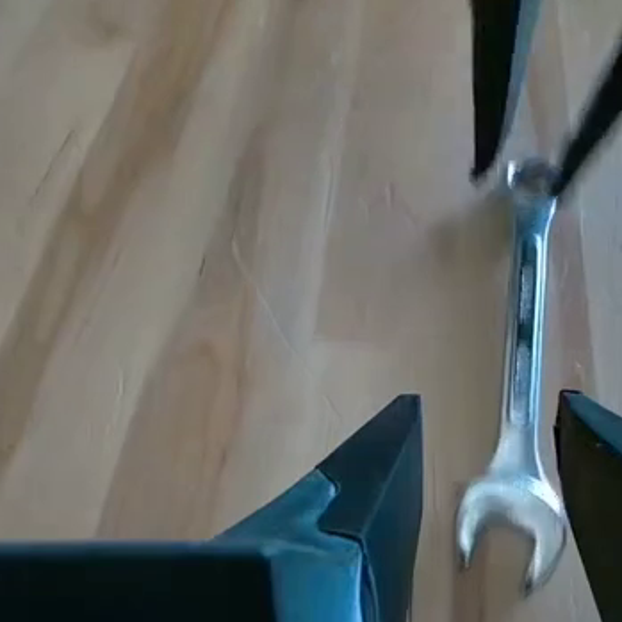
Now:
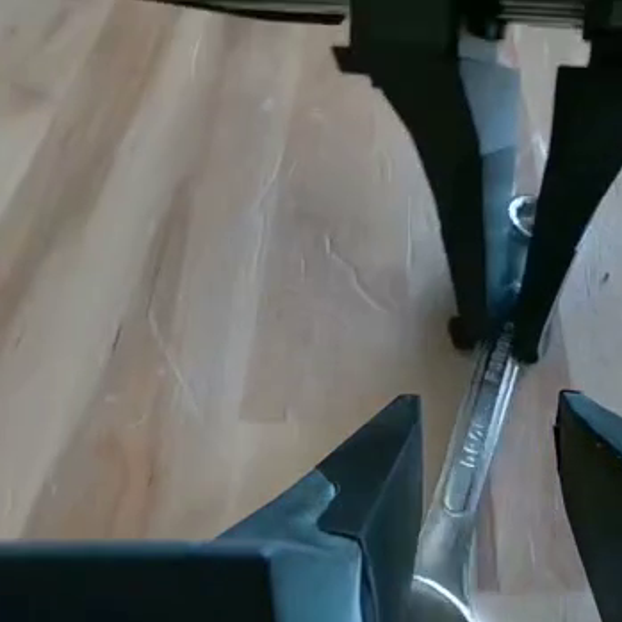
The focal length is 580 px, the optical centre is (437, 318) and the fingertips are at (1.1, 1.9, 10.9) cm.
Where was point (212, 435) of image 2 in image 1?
[291, 351]
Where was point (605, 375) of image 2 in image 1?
[618, 324]
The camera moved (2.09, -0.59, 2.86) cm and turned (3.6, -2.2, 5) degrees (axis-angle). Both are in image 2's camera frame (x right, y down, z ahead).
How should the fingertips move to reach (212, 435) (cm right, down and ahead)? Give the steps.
In image 1: (291, 351)
Lens distortion: small
Without the rotation = (291, 351) rotated by (-3.6, 2.2, -5) degrees = (319, 399)
Disparity in x = 319 - 212 = 107 px
Pixels from centre = 319 - 437 = -118 px
Depth = (focal length * move right - pixels from centre * move ahead) / disparity = (580 * 2.09 - (-118) * 2.86) / 107 = (1212.2 - (-337.48)) / 107 = 1549.68 / 107 = 14.5 cm
Right of the camera = (x - centre x) * depth / focal length = (212 - 437) * 14.5 / 580 = -5.6 cm
Down from the camera = (y - centre y) * depth / focal length = (435 - 318) * 14.5 / 580 = 2.9 cm
Offset = (right, down, depth) - fingertips = (-5.6, 2.9, 14.5) - (1.1, 1.9, 10.9) = (-6.7, 1.0, 3.6) cm
If I closed now, would that point be between the fingertips? no
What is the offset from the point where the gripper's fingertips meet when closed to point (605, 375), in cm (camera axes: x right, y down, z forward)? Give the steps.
In image 1: (618, 324)
Lens distortion: small
Without the rotation = (618, 324) rotated by (-3.6, 2.2, -5) degrees = (645, 344)
Disparity in x = 645 - 605 = 40 px
Pixels from centre = 645 - 437 = 208 px
Depth = (focal length * move right - pixels from centre * move ahead) / disparity = (580 * 2.09 - 208 * 2.86) / 40 = (1212.2 - 594.88) / 40 = 617.32 / 40 = 15.4 cm
Right of the camera = (x - centre x) * depth / focal length = (605 - 437) * 15.4 / 580 = 4.5 cm
Down from the camera = (y - centre y) * depth / focal length = (375 - 318) * 15.4 / 580 = 1.5 cm
Offset = (right, down, depth) - fingertips = (4.5, 1.5, 15.4) - (1.1, 1.9, 10.9) = (3.4, -0.4, 4.5) cm
If I closed now, would that point be between the fingertips? no
